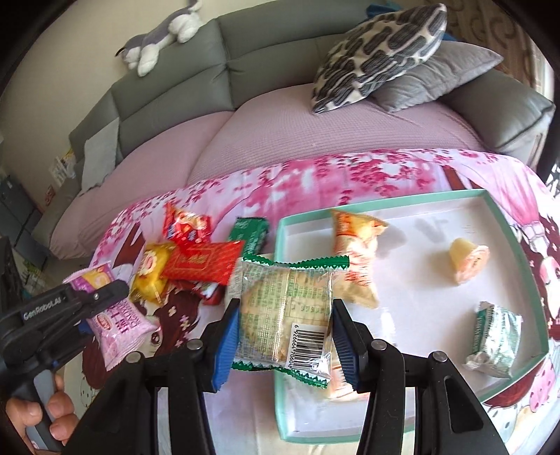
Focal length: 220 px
The depth of the spot at pixel (147, 191) is 0.512 metres.
Of the spot at pixel (297, 406) and the spot at pixel (344, 105), the one nearer the lens is the spot at pixel (297, 406).
The z-distance from the camera to the spot at pixel (295, 425) is 0.144 metres.
From the look of it, the spot at pixel (425, 89) is 0.304 metres from the camera.
The depth of the spot at pixel (344, 231) is 0.197 metres.
The spot at pixel (312, 175) appears at a camera distance of 0.317 metres.
